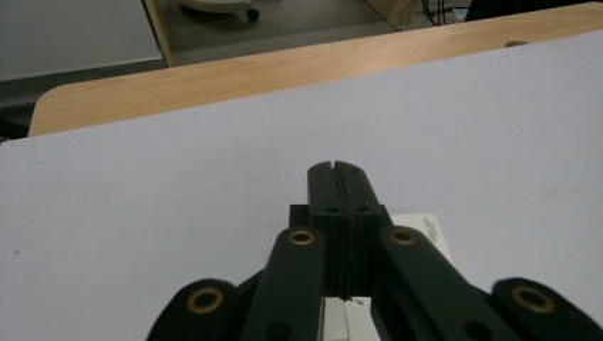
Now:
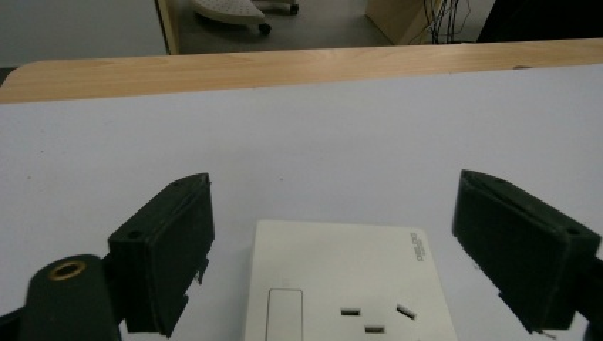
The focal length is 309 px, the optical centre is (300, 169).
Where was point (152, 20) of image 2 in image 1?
[141, 19]
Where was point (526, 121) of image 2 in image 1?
[520, 99]
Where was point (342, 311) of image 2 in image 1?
hidden
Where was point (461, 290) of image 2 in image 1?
[470, 261]
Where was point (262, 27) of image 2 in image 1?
[250, 13]
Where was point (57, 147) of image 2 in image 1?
[102, 169]
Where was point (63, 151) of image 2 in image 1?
[108, 173]
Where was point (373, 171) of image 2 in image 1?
[384, 163]
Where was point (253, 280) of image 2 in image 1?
hidden
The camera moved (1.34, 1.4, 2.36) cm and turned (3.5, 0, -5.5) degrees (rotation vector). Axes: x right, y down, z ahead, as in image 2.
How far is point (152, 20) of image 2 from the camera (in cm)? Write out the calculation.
In image 1: (141, 19)
Lens distortion: small
Corrected for the turn = (141, 19) rotated by (-3.5, 0, 5.5) degrees = (159, 28)
Disparity in y = 28 − 20 = 8 px, too small to triangulate
Depth by eye ≈ 108.6 cm
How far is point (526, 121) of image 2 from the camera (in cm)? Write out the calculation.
In image 1: (520, 99)
Lens distortion: small
Corrected for the turn = (520, 99) rotated by (-3.5, 0, 5.5) degrees = (523, 140)
Disparity in y = 140 − 121 = 19 px
Pixels from centre = 140 − 169 = -29 px
Depth = (focal length × move down − pixels from centre × move ahead) / disparity = (309 × 1.4 − (-29) × 2.36) / 19 = (432.6 − (-68.44)) / 19 = 501.04 / 19 = 26.4 cm
